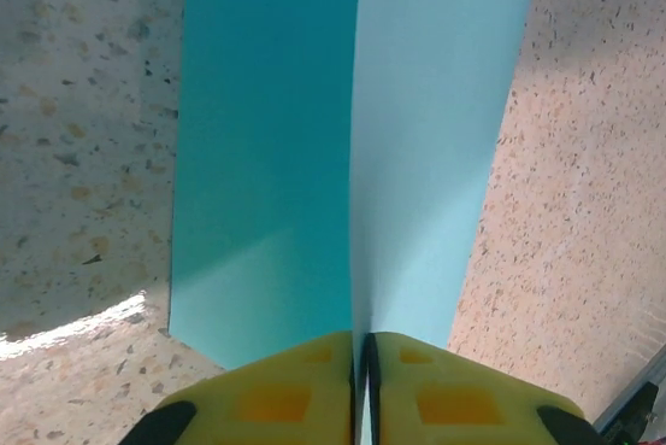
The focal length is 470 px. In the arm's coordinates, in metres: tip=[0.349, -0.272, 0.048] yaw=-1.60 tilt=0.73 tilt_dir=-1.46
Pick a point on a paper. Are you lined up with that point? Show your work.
Paper: at (276, 133)
Spot straight below the gripper: (320, 314)
Offset right in the image ≈ -0.002 m
Offset up in the image ≈ 0.041 m
Image right, in the arm's axes = (cos(yaw), sin(yaw)) = (cos(-1.60), sin(-1.60)) = (-0.029, -1.000)
Image up, in the arm's axes = (-sin(yaw), cos(yaw)) = (1.000, -0.029)
Move = offset right × image right + offset up × image up = -0.002 × (-0.029, -1.000) + 0.041 × (1.000, -0.029) = (0.041, 0.001) m
New position = tip + move = (0.349, -0.272) + (0.041, 0.001) = (0.390, -0.271) m
Distance to move = √(0.041² + 0.001²) = 0.041 m
Lined up (within 0.02 m)? 0.041 ≥ 0.02, so no
